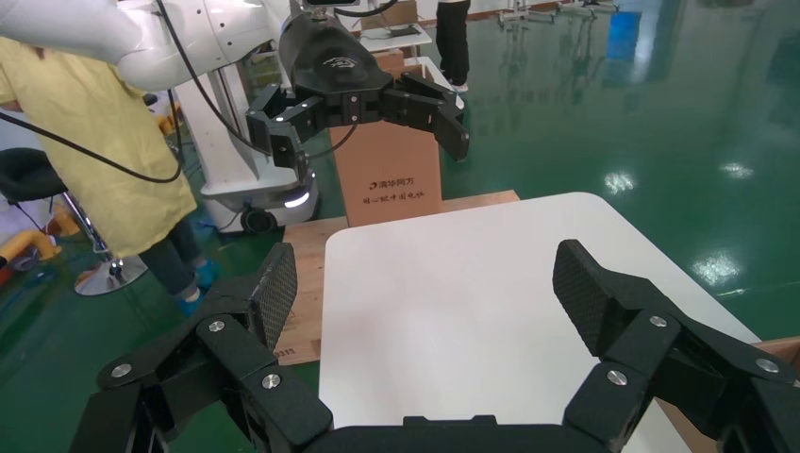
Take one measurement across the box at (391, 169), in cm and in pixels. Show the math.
Actual size ≈ 37.4 cm
Opposite edges: (340, 178), (439, 162)
Size in the image = √((439 - 340)² + (178 - 162)²) = 100 px
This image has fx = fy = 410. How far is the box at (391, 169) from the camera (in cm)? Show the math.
Depth = focal length · actual size / size in the image = 410 · 37.4 / 100 = 153.3 cm
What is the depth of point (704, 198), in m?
2.061
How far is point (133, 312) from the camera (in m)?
1.991
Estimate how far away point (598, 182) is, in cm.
226.3
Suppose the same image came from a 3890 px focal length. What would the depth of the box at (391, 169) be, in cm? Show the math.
Depth = focal length · actual size / size in the image = 3890 · 37.4 / 100 = 1454.9 cm
